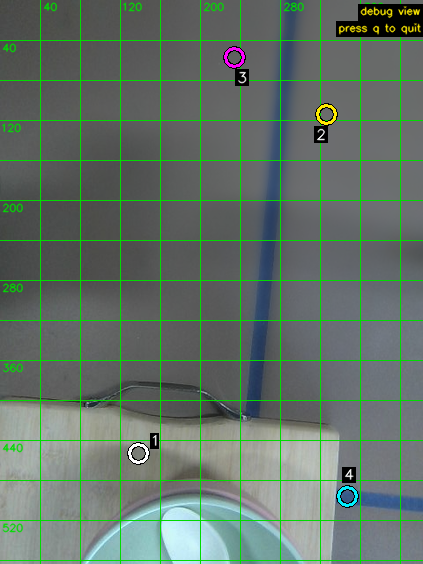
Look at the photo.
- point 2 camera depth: 308 mm.
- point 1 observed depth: 281 mm.
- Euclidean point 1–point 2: 282 mm.
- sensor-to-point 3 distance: 311 mm.
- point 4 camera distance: 294 mm.
